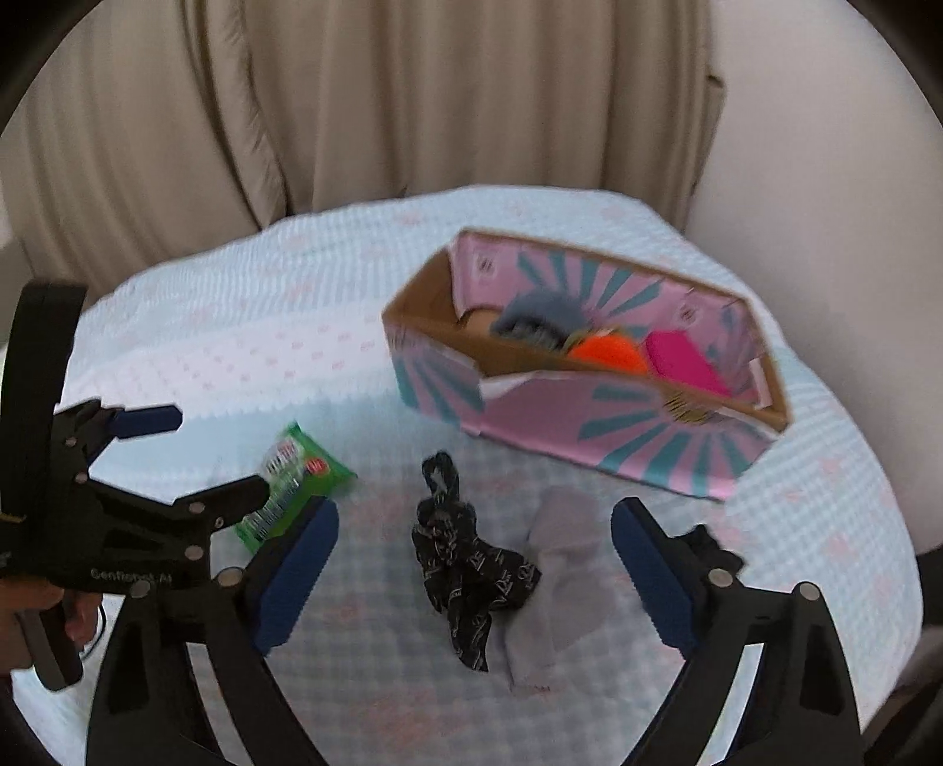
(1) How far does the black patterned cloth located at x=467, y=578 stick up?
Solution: 1.5 inches.
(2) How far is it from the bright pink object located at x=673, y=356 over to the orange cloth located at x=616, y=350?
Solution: 2.6 inches.
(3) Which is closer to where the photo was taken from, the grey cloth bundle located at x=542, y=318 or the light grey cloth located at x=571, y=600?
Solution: The light grey cloth.
